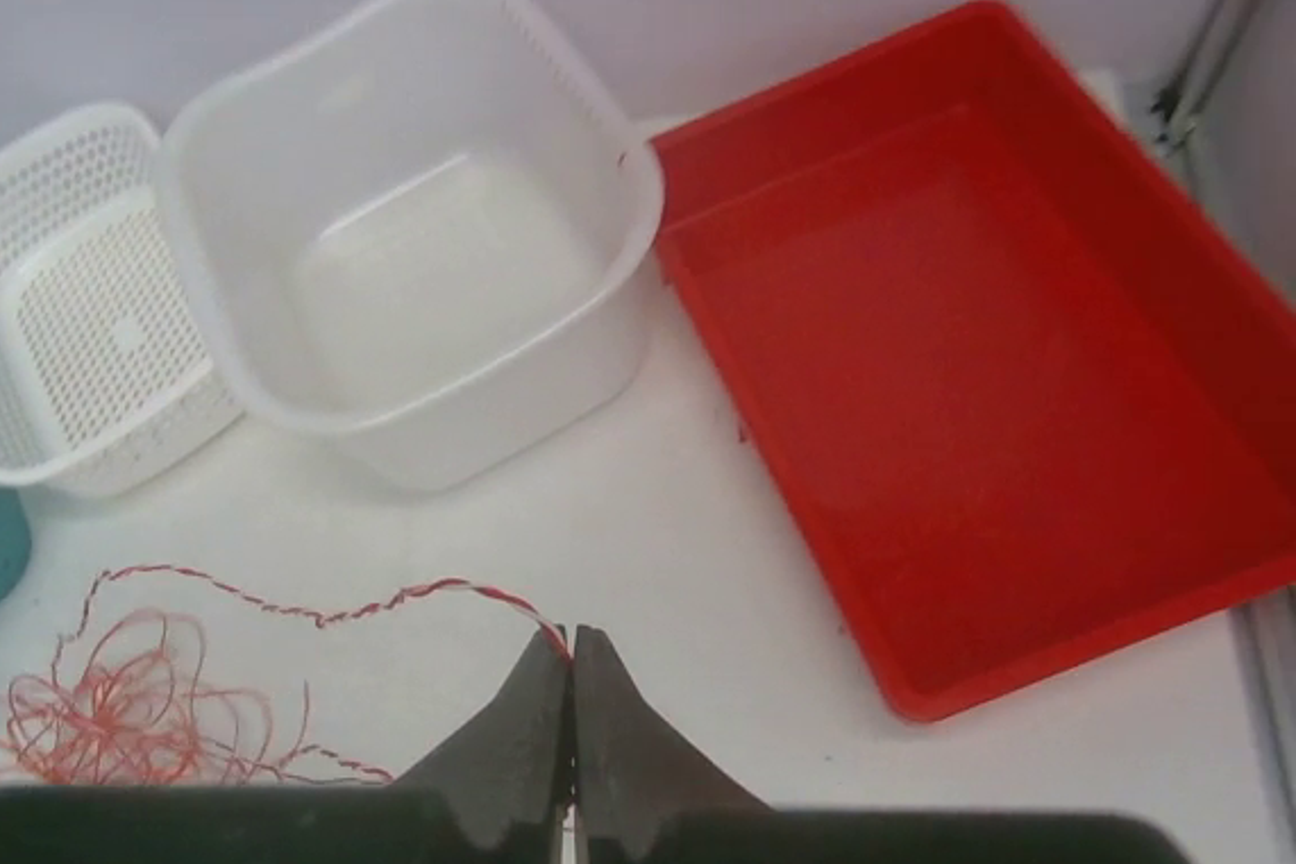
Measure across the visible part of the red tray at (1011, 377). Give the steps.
Real size ≈ 29.4 cm
Edge pixels: (770, 466), (1218, 236)
Size in the image = √((1218 − 770)² + (466 − 236)²) = 504 px
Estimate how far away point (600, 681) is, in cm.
11.4
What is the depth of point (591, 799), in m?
0.080
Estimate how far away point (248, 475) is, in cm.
67.9
